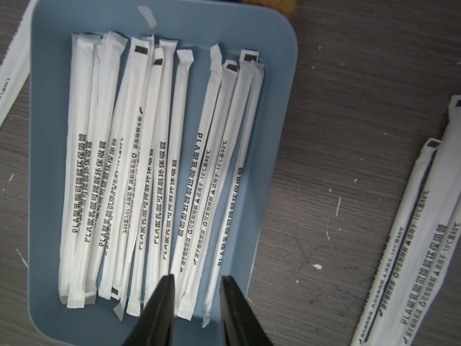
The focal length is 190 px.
* **tool tip to the blue-grey storage box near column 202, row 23 along axis:** 10.3 centimetres.
* **left/right shift for the blue-grey storage box:** Left by 0.2 centimetres.
* **wrist image vertical delta from the tool axis to the blue-grey storage box:** Up by 11.5 centimetres.
